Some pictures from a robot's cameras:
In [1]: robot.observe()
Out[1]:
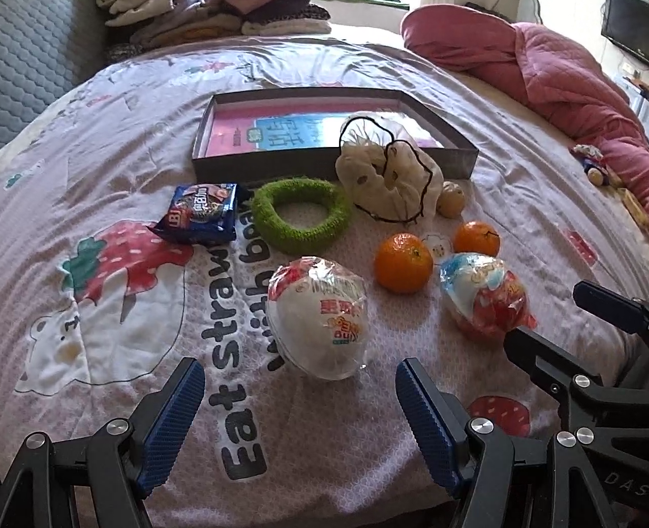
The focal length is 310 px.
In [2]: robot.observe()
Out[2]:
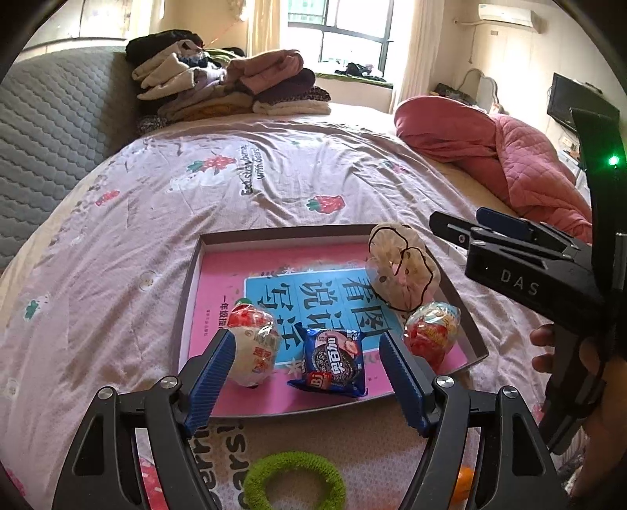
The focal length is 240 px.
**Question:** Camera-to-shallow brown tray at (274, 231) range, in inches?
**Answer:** 12.4

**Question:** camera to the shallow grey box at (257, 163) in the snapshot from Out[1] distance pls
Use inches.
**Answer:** 10.5

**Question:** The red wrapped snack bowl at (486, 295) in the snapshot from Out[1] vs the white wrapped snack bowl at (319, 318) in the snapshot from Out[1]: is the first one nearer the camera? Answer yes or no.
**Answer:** No.

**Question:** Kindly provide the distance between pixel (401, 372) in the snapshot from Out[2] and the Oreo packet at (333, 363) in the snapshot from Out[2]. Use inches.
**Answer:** 4.3

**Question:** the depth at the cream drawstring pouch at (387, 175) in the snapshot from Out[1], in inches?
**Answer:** 10.4

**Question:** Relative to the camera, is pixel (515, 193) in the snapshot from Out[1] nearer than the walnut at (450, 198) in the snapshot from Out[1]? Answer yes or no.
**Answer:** No.

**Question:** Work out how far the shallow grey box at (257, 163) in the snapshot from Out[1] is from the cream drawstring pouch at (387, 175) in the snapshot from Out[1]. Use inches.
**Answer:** 4.5

